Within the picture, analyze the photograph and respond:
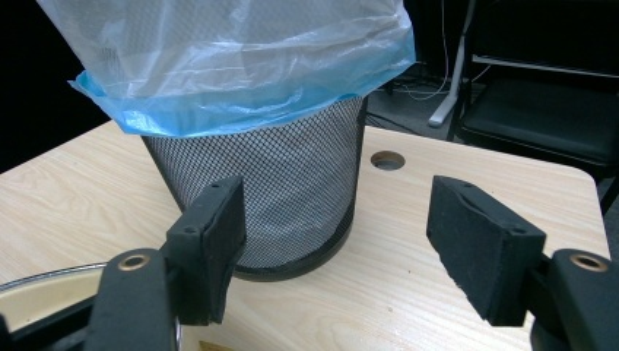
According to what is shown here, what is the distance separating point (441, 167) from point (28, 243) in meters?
0.545

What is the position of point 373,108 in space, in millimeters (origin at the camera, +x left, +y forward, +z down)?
(-405, 2006, -417)

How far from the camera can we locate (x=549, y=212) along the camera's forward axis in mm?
368

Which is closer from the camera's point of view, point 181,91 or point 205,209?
point 205,209

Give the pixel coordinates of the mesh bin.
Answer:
(285,190)

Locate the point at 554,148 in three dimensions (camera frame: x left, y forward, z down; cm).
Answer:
(-65.0, 83.5, -7.1)

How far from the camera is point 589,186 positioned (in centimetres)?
39.8

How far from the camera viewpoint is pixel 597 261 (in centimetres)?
6.3

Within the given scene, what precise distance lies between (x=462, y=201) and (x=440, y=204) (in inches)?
0.43

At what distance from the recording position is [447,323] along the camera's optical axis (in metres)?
0.277

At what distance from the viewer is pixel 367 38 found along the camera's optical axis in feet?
0.595

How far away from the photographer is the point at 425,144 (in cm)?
49.9

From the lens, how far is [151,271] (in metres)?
0.063

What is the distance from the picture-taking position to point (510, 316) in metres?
0.073

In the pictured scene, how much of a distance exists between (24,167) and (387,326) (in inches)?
24.06

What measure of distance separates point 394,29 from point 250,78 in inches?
3.93

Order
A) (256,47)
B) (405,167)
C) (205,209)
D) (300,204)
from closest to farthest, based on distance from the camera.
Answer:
(205,209)
(256,47)
(300,204)
(405,167)
